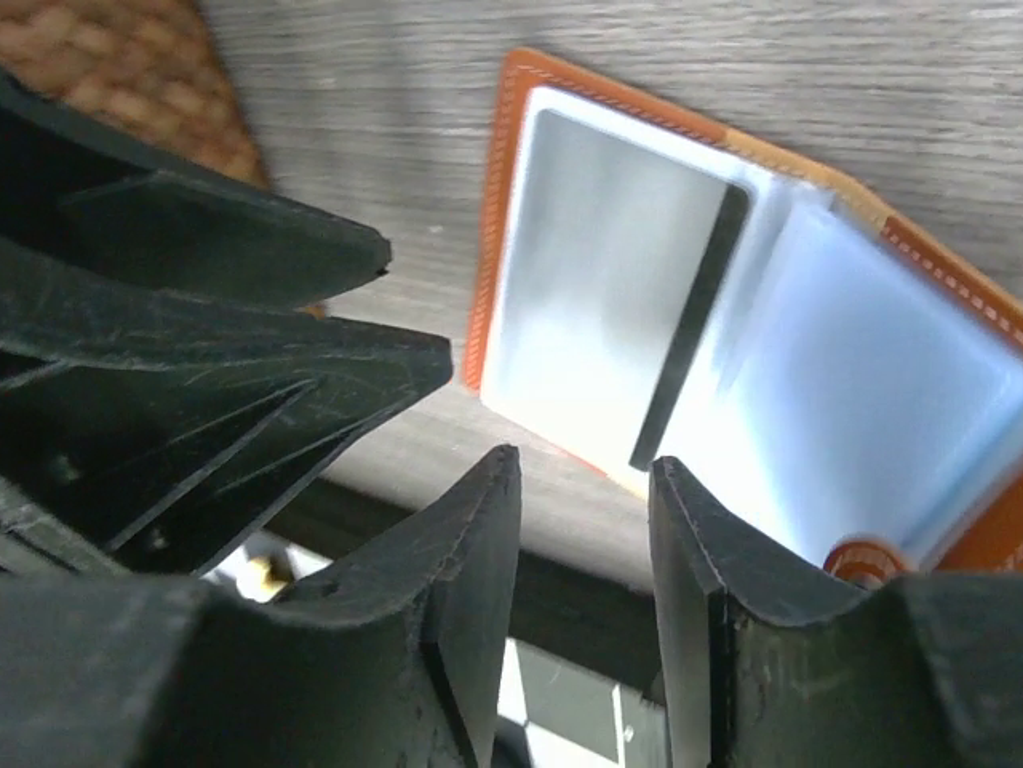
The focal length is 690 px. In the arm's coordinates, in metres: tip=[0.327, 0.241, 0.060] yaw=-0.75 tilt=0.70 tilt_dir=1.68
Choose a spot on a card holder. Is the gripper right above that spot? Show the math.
Card holder: at (731, 324)
Going straight down, the gripper lands at: (663, 398)
Gap right in the picture ≈ 0.016 m
Gap up in the picture ≈ 0.025 m
Picture right, in the arm's axes = (cos(yaw), sin(yaw)) = (cos(-0.75), sin(-0.75)) = (0.732, -0.682)
Picture up, in the arm's axes = (-sin(yaw), cos(yaw)) = (0.682, 0.732)
Move = gap right × picture right + gap up × picture up = 0.016 × (0.732, -0.682) + 0.025 × (0.682, 0.732) = (0.029, 0.007) m
Goal = tip + move = (0.327, 0.241) + (0.029, 0.007) = (0.356, 0.248) m
Length of the move = √(0.029² + 0.007²) = 0.030 m
Lined up (within 0.02 m)? 0.030 ≥ 0.02, so no
